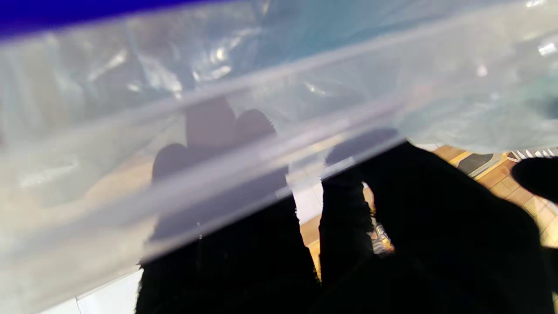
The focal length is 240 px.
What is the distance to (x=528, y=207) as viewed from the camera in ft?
1.584

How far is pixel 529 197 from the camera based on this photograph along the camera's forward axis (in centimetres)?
49.3

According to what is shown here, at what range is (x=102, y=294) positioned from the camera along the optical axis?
0.982 feet
